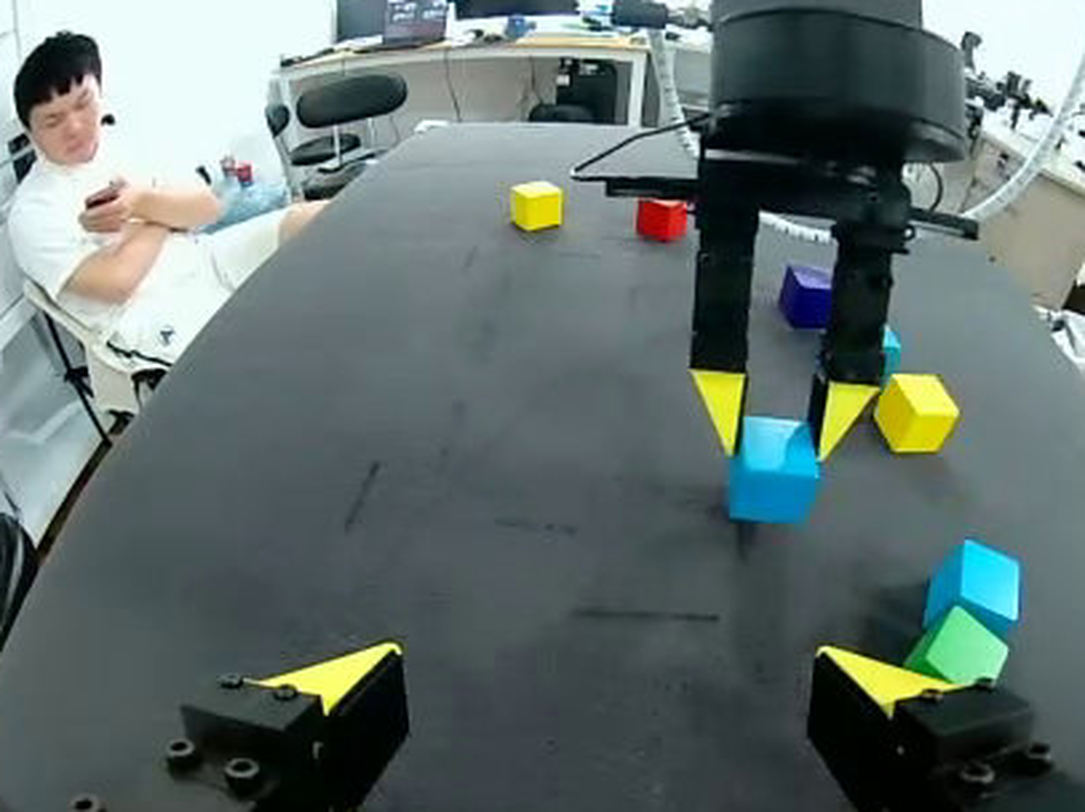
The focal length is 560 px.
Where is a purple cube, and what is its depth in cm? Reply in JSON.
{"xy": [803, 284], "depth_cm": 32.0}
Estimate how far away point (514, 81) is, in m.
2.26
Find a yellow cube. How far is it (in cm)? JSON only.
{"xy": [915, 410], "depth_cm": 24.7}
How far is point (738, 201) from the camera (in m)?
0.17
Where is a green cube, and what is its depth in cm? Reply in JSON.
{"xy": [958, 650], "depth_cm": 16.0}
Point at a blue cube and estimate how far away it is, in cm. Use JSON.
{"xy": [773, 471], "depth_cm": 20.2}
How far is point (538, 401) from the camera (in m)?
0.28
